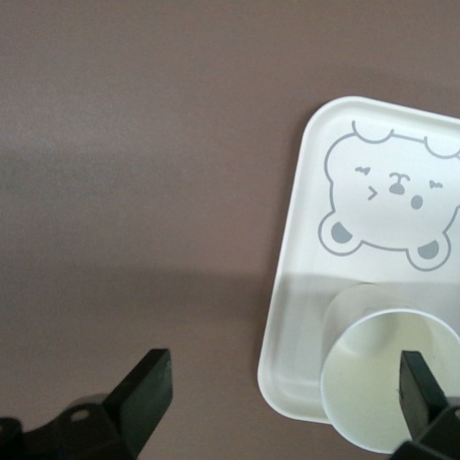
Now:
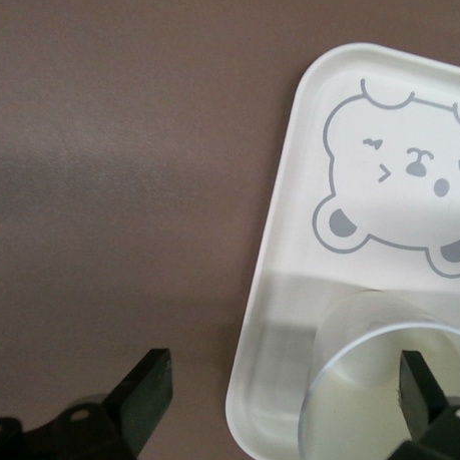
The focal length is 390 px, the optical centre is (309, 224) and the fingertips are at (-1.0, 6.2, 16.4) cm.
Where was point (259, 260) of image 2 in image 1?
[279, 264]
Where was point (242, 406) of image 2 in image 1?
[269, 375]
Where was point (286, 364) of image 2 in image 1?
[302, 341]
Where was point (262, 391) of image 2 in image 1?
[284, 363]
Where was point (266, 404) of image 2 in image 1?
[287, 372]
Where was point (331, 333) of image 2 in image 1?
[336, 318]
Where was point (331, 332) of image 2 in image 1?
[336, 318]
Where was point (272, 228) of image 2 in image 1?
[288, 240]
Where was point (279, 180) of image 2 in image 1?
[292, 203]
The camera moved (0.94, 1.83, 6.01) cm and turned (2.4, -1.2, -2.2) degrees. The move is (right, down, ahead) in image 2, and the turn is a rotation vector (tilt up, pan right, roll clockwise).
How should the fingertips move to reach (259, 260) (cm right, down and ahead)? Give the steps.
In image 1: (279, 264)
Lens distortion: small
Without the rotation = (279, 264) rotated by (-2.4, 1.2, 2.2) degrees = (285, 279)
Shift in x = 285 − 259 = 26 px
Pixels from centre = 285 − 309 = -24 px
Depth = (focal length × move right − pixels from centre × move ahead) / shift = (390 × 0.94 − (-24) × 6.01) / 26 = (366.6 − (-144.24)) / 26 = 510.84 / 26 = 19.6 cm
Right of the camera = (x − centre x) × depth / focal length = (259 − 309) × 19.6 / 390 = -2.5 cm
Down from the camera = (y − centre y) × depth / focal length = (260 − 224) × 19.6 / 390 = 1.8 cm
Offset = (right, down, depth) − fingertips = (-2.5, 1.8, 19.6) − (-1.0, 6.2, 16.4) = (-1.5, -4.4, 3.2) cm
Between the fingers? no
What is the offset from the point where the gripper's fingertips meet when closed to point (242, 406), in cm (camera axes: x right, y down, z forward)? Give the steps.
In image 1: (269, 375)
Lens distortion: small
Without the rotation = (269, 375) rotated by (-2.4, 1.2, 2.2) degrees = (270, 392)
Shift in x = 270 − 242 = 28 px
Pixels from centre = 270 − 309 = -39 px
Depth = (focal length × move right − pixels from centre × move ahead) / shift = (390 × 0.94 − (-39) × 6.01) / 28 = (366.6 − (-234.39)) / 28 = 600.99 / 28 = 21.5 cm
Right of the camera = (x − centre x) × depth / focal length = (242 − 309) × 21.5 / 390 = -3.7 cm
Down from the camera = (y − centre y) × depth / focal length = (406 − 224) × 21.5 / 390 = 10.0 cm
Offset = (right, down, depth) − fingertips = (-3.7, 10.0, 21.5) − (-1.0, 6.2, 16.4) = (-2.7, 3.8, 5.1) cm
Between the fingers? no
